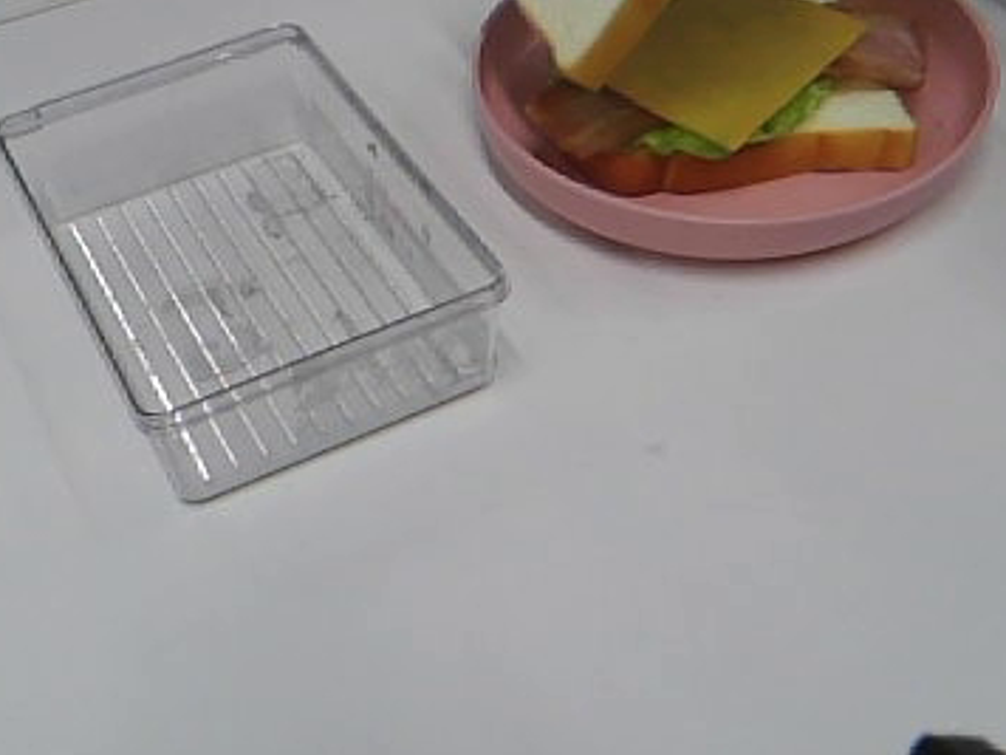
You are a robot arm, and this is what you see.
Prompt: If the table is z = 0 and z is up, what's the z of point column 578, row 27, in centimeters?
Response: 7.5 centimeters

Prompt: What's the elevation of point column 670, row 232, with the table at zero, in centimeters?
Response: 1.8 centimeters

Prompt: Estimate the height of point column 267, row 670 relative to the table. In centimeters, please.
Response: 0.0 centimeters

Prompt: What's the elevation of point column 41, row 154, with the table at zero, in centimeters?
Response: 3.1 centimeters

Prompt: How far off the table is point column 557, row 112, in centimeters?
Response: 3.0 centimeters

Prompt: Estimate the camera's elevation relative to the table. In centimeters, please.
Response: 35.7 centimeters

